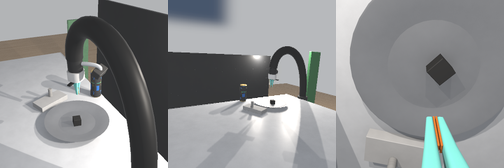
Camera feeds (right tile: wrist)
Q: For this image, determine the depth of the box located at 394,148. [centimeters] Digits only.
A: 29.0
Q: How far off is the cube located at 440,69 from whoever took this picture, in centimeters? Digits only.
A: 20.9
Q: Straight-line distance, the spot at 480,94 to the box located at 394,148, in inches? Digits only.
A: 7.7
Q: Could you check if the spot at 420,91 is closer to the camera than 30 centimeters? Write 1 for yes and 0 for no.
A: 1
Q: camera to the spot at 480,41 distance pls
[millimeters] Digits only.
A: 220
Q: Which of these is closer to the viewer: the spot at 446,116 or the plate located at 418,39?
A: plate located at 418,39
